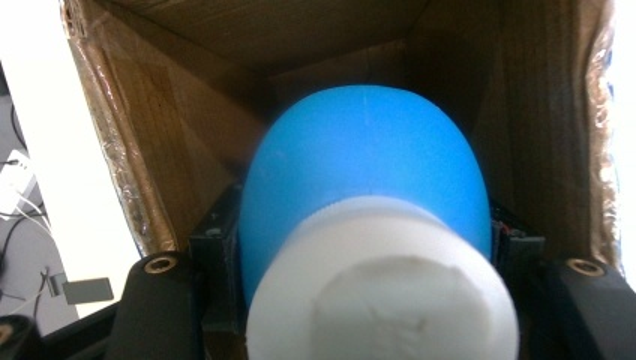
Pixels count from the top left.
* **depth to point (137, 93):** 66 millimetres
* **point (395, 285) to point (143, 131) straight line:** 56 millimetres
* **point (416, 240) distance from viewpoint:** 51 millimetres
